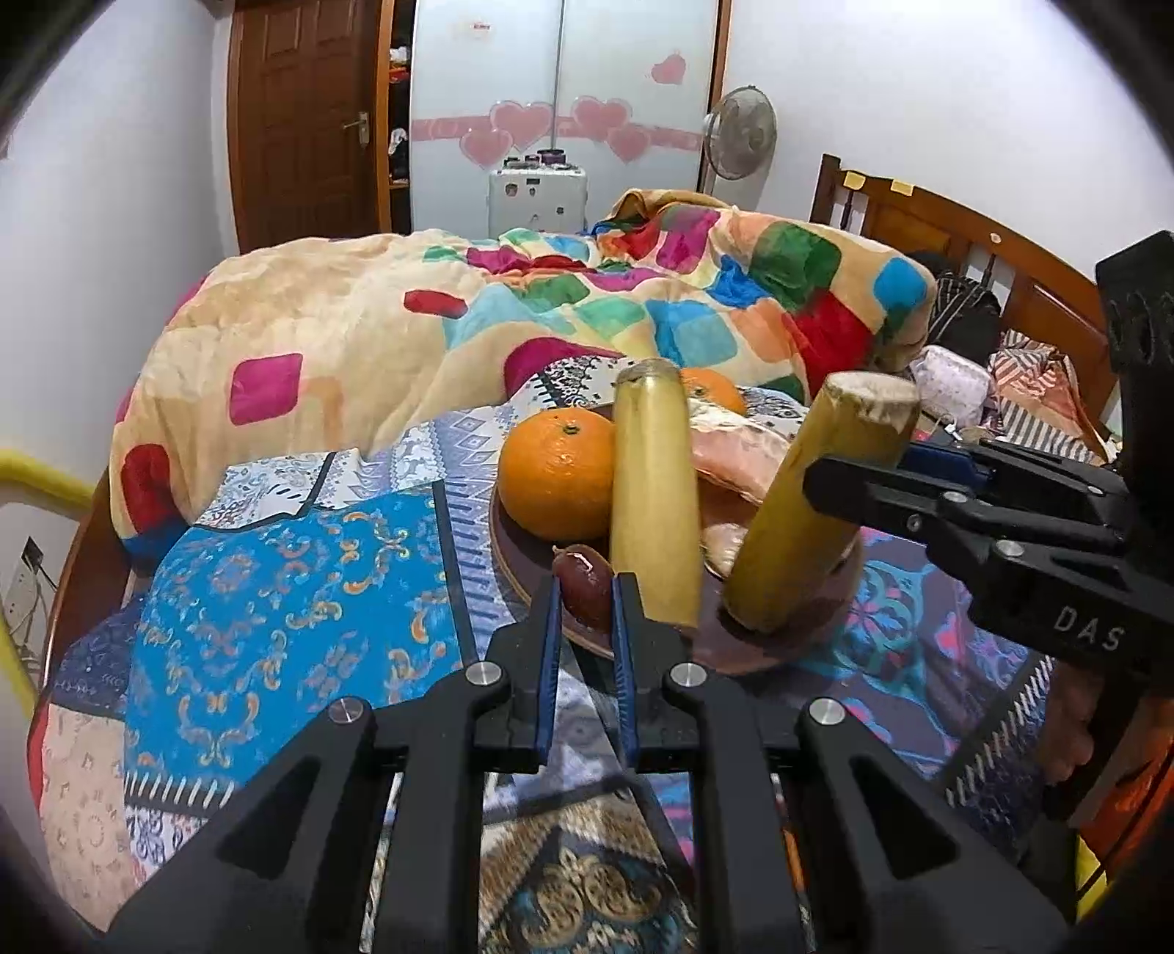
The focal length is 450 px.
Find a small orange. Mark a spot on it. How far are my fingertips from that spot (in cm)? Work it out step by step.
Where the fingertips would meet: pixel (587, 590), depth ≈ 13.1 cm
Small orange: pixel (556, 465), depth ≈ 19.0 cm
Ahead = object depth − fingertip depth = 19.0 − 13.1 = 5.9 cm
Right of the fingertips ≈ -1.3 cm
Down from the fingertips ≈ -3.8 cm
Total distance = √(ahead² + right² + down²) = √(5.9² + (-1.3)² + (-3.8)²) = 7.1 cm
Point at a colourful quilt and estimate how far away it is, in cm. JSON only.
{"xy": [303, 346], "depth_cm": 41.6}
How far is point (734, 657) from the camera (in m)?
0.160
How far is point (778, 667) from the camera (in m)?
0.173
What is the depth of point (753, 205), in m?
1.682
